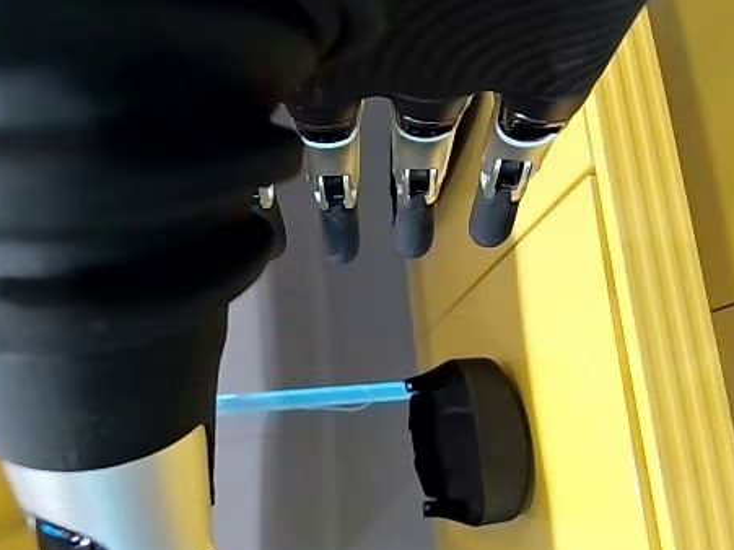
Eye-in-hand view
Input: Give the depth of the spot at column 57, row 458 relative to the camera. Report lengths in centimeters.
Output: The camera is 7.0 cm from the spot at column 57, row 458.
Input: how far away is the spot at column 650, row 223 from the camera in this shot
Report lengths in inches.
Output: I'd estimate 9.6 in.
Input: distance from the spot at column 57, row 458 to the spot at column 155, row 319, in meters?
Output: It's about 0.028 m.
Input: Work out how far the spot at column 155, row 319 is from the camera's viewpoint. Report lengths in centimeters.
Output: Looks like 6.1 cm.
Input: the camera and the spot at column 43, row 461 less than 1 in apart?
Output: No
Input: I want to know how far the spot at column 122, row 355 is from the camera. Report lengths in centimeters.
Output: The depth is 6.3 cm.
